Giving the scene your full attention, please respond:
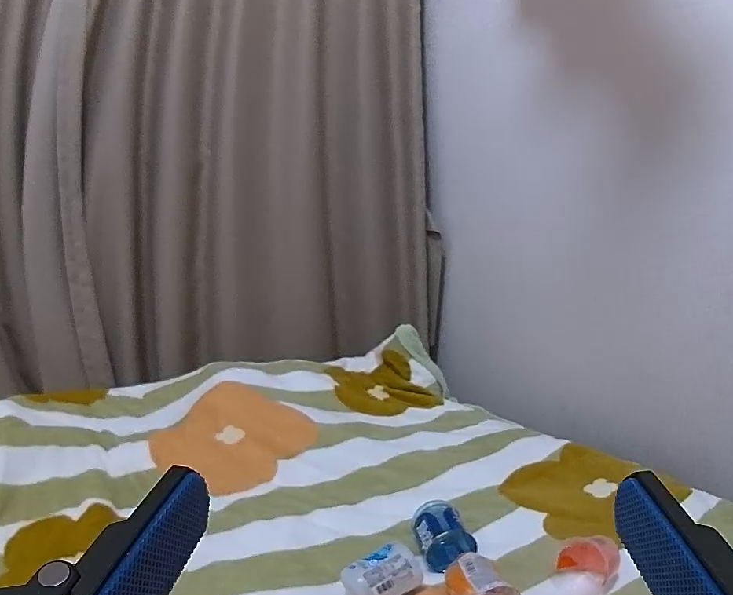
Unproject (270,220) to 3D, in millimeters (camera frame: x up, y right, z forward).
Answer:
(183, -225, 1123)

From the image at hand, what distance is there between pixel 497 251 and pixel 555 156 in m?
0.25

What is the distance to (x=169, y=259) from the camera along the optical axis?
42.98 inches

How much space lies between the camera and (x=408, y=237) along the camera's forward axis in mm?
1226

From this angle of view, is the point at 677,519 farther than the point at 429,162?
No

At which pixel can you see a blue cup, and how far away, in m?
(442, 535), 0.510 m

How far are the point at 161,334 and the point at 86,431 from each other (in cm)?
42.2

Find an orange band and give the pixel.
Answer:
[585, 564]

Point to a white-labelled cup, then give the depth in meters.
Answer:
(382, 574), 0.450 meters

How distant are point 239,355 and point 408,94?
756 millimetres

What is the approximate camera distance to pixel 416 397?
1.03m

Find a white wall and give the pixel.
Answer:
(687, 206)

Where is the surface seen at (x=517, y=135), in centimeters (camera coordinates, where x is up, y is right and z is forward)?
(32.0, 28.1, 87.8)

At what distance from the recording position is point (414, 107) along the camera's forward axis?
3.546 feet

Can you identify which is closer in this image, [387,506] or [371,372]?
[387,506]

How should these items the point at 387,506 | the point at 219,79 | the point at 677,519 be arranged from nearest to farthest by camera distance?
the point at 677,519 → the point at 387,506 → the point at 219,79

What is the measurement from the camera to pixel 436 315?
4.206 ft

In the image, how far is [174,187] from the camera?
103.2 centimetres

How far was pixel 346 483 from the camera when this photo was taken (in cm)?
70.0

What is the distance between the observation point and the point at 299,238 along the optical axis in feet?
3.79

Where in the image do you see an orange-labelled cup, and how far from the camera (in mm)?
(471, 574), 415 mm

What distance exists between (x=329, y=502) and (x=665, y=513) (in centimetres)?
63.3
